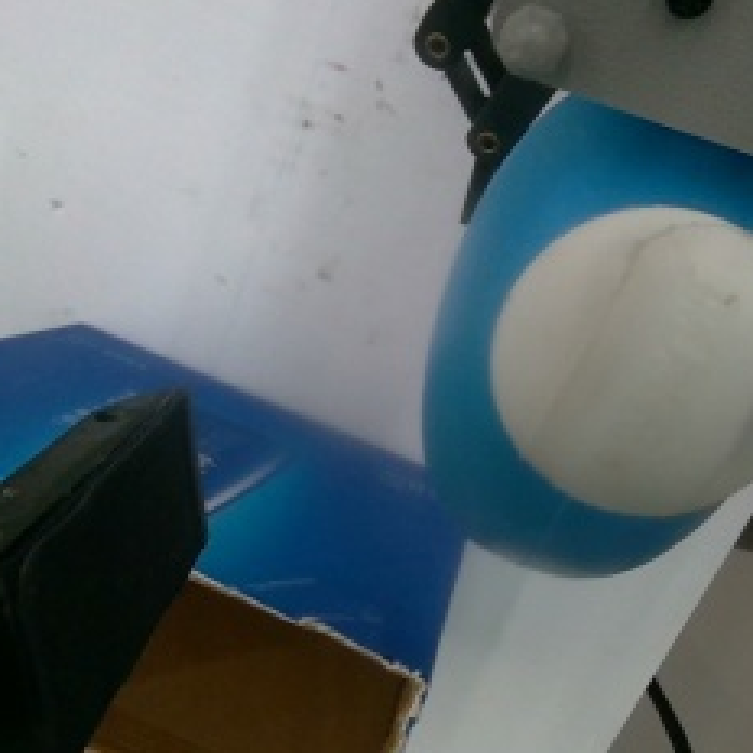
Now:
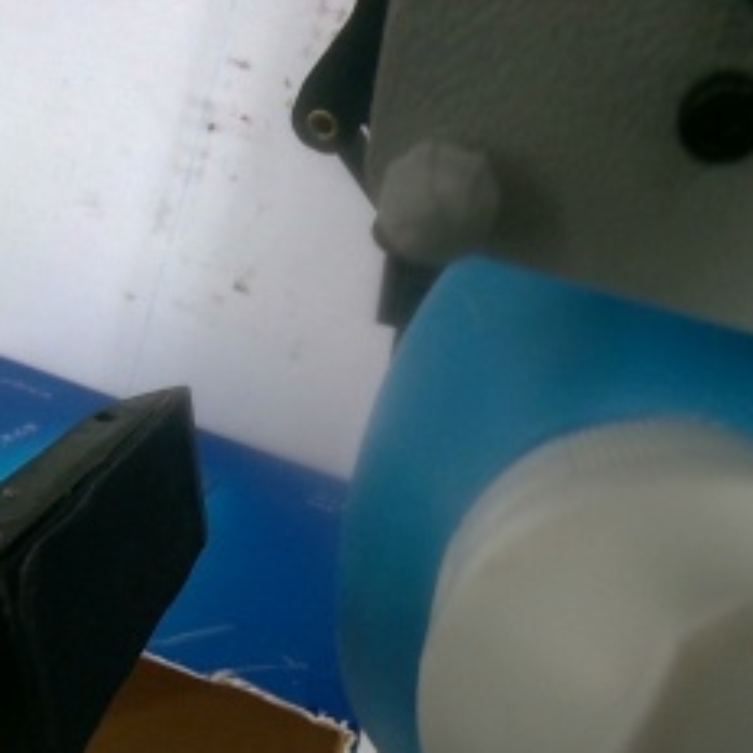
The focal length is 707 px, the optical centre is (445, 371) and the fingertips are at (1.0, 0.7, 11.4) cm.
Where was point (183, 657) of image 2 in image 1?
[273, 601]
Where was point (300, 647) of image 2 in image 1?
[375, 604]
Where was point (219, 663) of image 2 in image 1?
[304, 611]
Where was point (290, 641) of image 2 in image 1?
[366, 597]
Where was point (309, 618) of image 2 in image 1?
[383, 580]
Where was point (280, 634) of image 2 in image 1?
[357, 591]
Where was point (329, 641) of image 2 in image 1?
[402, 601]
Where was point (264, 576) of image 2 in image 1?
[341, 539]
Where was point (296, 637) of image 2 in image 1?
[371, 595]
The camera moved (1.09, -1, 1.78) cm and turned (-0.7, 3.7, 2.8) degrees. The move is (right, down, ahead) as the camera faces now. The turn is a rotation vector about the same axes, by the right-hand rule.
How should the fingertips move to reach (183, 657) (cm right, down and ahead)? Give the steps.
Match in image 1: (273, 601)
Lens distortion: small
Corrected for the turn = (273, 601) rotated by (0.7, -3.7, -2.8) degrees = (236, 605)
Disparity in x = 236 - 183 = 53 px
Pixels from centre = 236 - 445 = -209 px
Depth = (focal length * move right - pixels from centre * move ahead) / disparity = (707 * 1.09 - (-209) * 1.78) / 53 = (770.63 - (-372.02)) / 53 = 1142.65 / 53 = 21.6 cm
Right of the camera = (x - centre x) * depth / focal length = (183 - 445) * 21.6 / 707 = -8.0 cm
Down from the camera = (y - centre y) * depth / focal length = (657 - 371) * 21.6 / 707 = 8.7 cm
Offset = (right, down, depth) - fingertips = (-8.0, 8.7, 21.6) - (1.0, 0.7, 11.4) = (-9.0, 8.0, 10.2) cm
Is that point where the fingertips would close? no
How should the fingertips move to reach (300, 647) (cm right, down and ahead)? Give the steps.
Match in image 1: (375, 604)
Lens distortion: small
Corrected for the turn = (375, 604) rotated by (0.7, -3.7, -2.8) degrees = (340, 601)
Disparity in y = 601 - 647 = -46 px
Pixels from centre = 601 - 371 = 230 px
Depth = (focal length * move down - pixels from centre * move ahead) / disparity = (707 * (-1) - 230 * 1.78) / (-46) = (-707 - 409.4) / (-46) = -1116.4 / (-46) = 24.3 cm
Right of the camera = (x - centre x) * depth / focal length = (300 - 445) * 24.3 / 707 = -5.0 cm
Down from the camera = (y - centre y) * depth / focal length = (647 - 371) * 24.3 / 707 = 9.5 cm
Offset = (right, down, depth) - fingertips = (-5.0, 9.5, 24.3) - (1.0, 0.7, 11.4) = (-6.0, 8.8, 12.9) cm
Is that point where the fingertips would close? no
